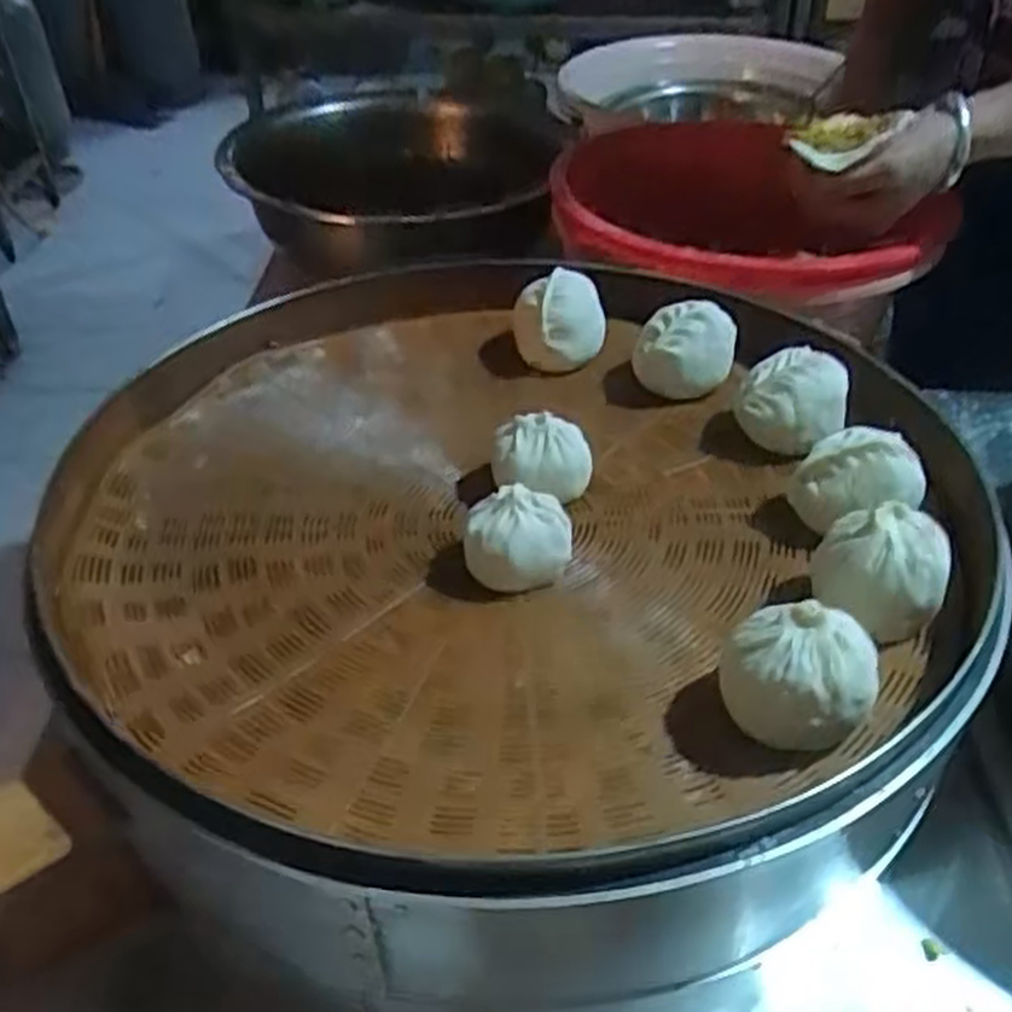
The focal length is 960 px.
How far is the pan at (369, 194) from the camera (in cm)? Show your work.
Edges: (217, 171), (561, 128)
Actual size ≈ 35.2 cm
Apparent size = √((561 - 217)² + (171 - 128)²) = 347 px
Depth = focal length · actual size / apparent size = 960 · 35.2 / 347 = 97.4 cm
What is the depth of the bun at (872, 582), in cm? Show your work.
Edges: (830, 528), (941, 608)
Actual size ≈ 6.6 cm
Apparent size = √((941 - 830)² + (608 - 528)²) = 137 px
Depth = focal length · actual size / apparent size = 960 · 6.6 / 137 = 46.2 cm
